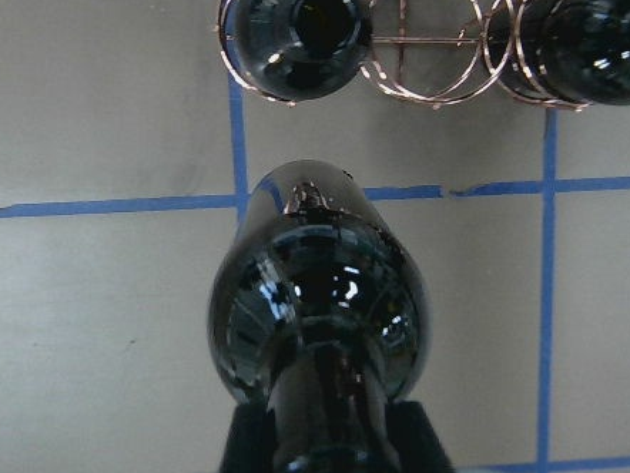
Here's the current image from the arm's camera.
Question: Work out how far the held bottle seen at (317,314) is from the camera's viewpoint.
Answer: Estimated at 18.3 centimetres.

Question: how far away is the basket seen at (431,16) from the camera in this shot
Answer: Depth: 48.0 centimetres.

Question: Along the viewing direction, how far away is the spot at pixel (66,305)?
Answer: Looks like 50.8 centimetres.

